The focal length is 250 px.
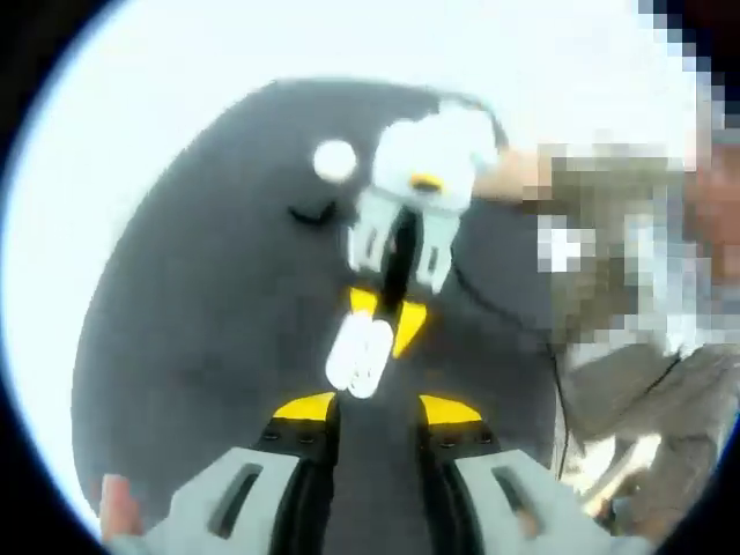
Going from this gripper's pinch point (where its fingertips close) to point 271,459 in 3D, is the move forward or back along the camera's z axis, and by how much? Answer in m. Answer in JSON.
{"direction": "back", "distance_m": 0.071}

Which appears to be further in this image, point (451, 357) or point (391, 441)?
point (451, 357)

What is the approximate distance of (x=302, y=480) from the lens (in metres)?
0.05

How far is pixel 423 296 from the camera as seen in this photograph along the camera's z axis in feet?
0.66

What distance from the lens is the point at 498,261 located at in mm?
262

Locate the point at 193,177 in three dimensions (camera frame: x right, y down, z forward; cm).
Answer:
(-31.7, -18.5, 29.9)

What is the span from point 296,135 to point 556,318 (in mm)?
476

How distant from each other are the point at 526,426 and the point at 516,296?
14.2 cm

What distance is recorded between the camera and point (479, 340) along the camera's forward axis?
8.62 inches

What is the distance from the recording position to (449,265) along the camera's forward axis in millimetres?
203

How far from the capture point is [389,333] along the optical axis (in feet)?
0.61

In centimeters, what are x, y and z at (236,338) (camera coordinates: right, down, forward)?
(-13.5, 5.0, 20.0)

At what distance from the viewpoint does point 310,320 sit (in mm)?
216

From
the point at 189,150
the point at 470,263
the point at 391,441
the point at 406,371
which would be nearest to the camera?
the point at 391,441

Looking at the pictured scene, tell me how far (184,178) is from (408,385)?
0.47 meters

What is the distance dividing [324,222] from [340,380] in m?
0.18

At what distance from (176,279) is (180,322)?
5.9 centimetres

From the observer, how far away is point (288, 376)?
19.1cm

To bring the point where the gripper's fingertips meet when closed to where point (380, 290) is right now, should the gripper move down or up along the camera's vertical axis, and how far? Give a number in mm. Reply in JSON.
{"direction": "up", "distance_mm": 46}

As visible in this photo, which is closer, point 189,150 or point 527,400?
point 527,400

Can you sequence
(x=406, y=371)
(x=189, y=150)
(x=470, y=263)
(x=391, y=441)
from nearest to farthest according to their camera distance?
(x=391, y=441)
(x=406, y=371)
(x=470, y=263)
(x=189, y=150)

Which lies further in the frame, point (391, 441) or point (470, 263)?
point (470, 263)

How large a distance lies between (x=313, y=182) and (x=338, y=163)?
40mm

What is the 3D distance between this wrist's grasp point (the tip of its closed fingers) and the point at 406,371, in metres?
0.09

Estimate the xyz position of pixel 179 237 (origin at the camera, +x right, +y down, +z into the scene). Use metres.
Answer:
(-0.270, -0.064, 0.246)

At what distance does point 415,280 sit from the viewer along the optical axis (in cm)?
19.9

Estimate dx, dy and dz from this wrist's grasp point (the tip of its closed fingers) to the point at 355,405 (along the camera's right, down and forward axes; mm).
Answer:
(-17, 49, 61)
